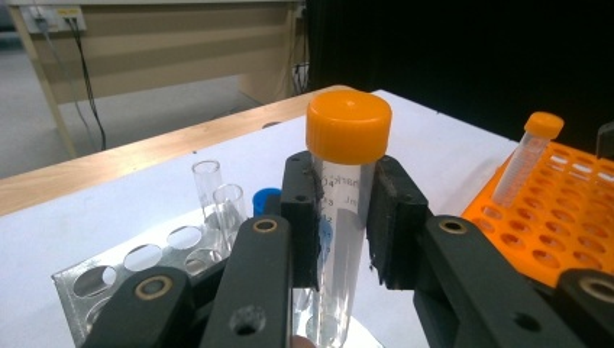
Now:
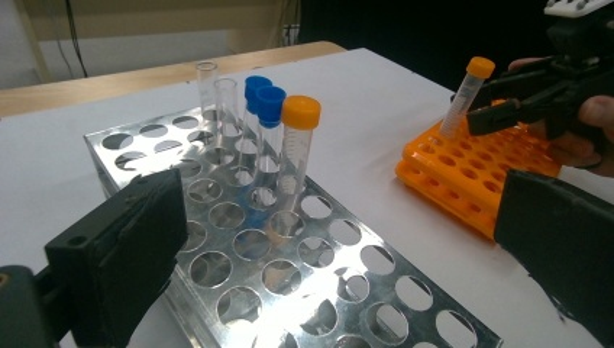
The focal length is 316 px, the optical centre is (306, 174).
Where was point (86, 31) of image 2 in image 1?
[101, 90]
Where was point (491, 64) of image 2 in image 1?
[558, 122]
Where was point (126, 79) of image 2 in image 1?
[130, 152]
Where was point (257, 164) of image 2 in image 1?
hidden
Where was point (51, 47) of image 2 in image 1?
[70, 106]
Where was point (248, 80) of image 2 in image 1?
[259, 196]
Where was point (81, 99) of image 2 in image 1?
[81, 182]
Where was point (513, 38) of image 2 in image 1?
[535, 61]
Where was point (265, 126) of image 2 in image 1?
hidden
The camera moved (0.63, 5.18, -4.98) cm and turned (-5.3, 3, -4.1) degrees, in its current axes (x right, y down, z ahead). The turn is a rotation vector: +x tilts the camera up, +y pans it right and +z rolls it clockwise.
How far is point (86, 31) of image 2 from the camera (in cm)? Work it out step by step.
In image 1: (101, 90)
Lens distortion: small
Corrected for the turn = (101, 90) rotated by (5.3, -3, 4.1) degrees = (78, 38)
Disparity in x = 78 - 86 = -8 px, too small to triangulate
Depth by eye ≈ 126.2 cm
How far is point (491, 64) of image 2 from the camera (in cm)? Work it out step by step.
In image 1: (558, 122)
Lens distortion: small
Corrected for the turn = (558, 122) rotated by (5.3, -3, 4.1) degrees = (540, 111)
Disparity in x = 540 - 491 = 49 px
Pixels from centre = 540 - 306 = 234 px
Depth = (focal length * move right - pixels from centre * move ahead) / disparity = (316 * 0.63 - 234 * (-4.98)) / 49 = (199.08 - (-1165.32)) / 49 = 1364.4 / 49 = 27.8 cm
